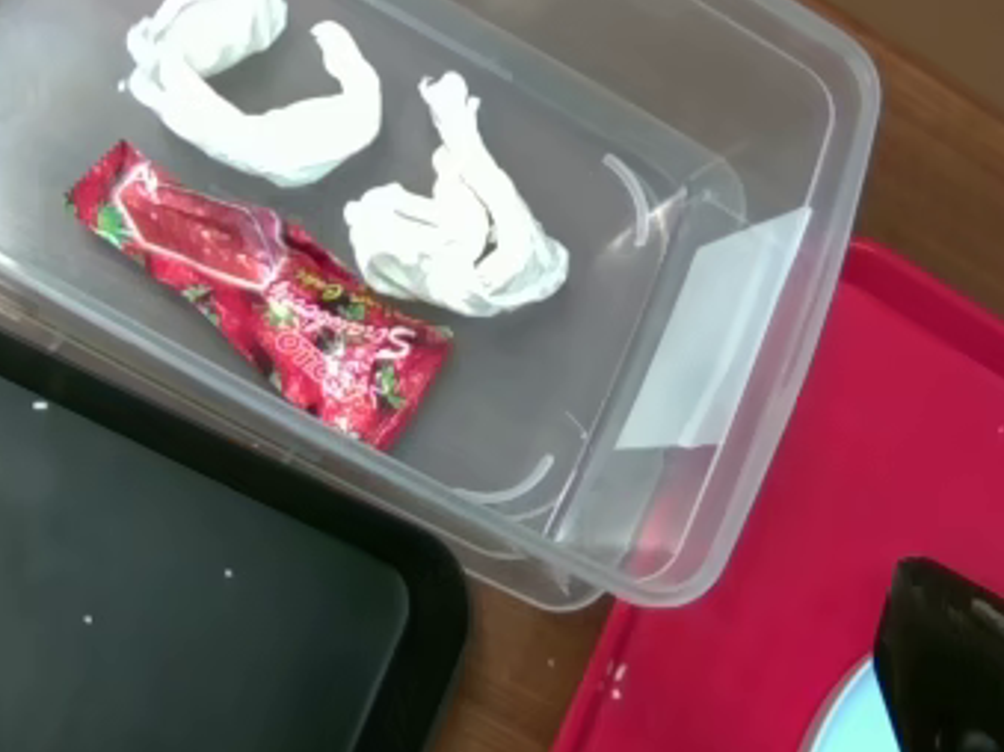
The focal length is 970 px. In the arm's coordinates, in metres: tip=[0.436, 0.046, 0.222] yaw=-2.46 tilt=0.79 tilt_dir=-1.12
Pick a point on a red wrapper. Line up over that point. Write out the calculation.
Red wrapper: at (347, 356)
Spot straight below the gripper: (252, 587)
Offset right in the image ≈ 0.026 m
Offset up in the image ≈ 0.074 m
Image right, in the arm's axes = (cos(yaw), sin(yaw)) = (cos(-2.46), sin(-2.46)) = (-0.777, -0.630)
Image up, in the arm's axes = (-sin(yaw), cos(yaw)) = (0.630, -0.777)
Move = offset right · image right + offset up · image up = 0.026 · (-0.777, -0.630) + 0.074 · (0.630, -0.777) = (0.026, -0.074) m
Goal = tip + move = (0.436, 0.046) + (0.026, -0.074) = (0.462, -0.028) m
Length of the move = √(0.026² + (-0.074)²) = 0.078 m
Lined up already (within 0.02 m)? 0.078 ≥ 0.02, so no
